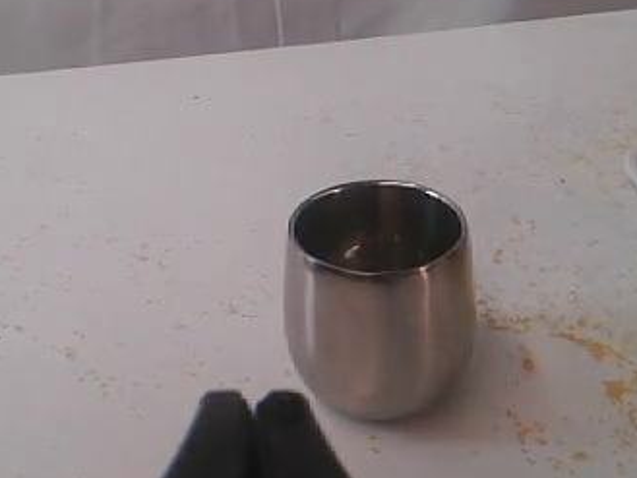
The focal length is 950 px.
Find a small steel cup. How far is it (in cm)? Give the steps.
Pixel: (343, 250)
Edges: (380, 182), (380, 418)
Size in pixels = 418 - 182 = 236 px
Actual size ~ 9.3 cm
Depth = focal length * actual size / size in pixels = 950 * 9.3 / 236 = 37.4 cm
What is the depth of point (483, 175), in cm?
53.1
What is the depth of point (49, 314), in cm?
44.7
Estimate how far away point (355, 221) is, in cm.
38.7
